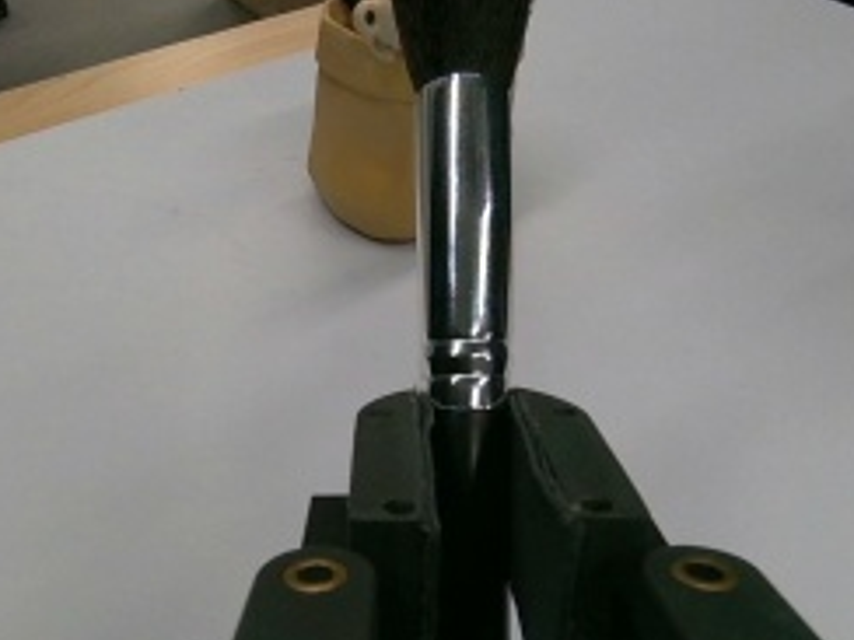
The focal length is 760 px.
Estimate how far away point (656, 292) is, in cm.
29.5
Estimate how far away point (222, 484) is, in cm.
23.3
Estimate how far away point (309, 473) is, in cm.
23.6
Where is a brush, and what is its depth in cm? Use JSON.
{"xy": [463, 29], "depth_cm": 8.8}
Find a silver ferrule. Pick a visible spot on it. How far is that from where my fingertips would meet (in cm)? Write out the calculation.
Where the fingertips would meet: pixel (454, 462), depth ≈ 11.4 cm
Silver ferrule: pixel (463, 106), depth ≈ 8.9 cm
Forward = object depth - fingertip depth = 8.9 - 11.4 = -2.5 cm
Right of the fingertips ≈ -0.1 cm
Down from the fingertips ≈ -4.3 cm
Total distance = √(forward² + right² + down²) = √((-2.5)² + (-0.1)² + (-4.3)²) = 5.0 cm
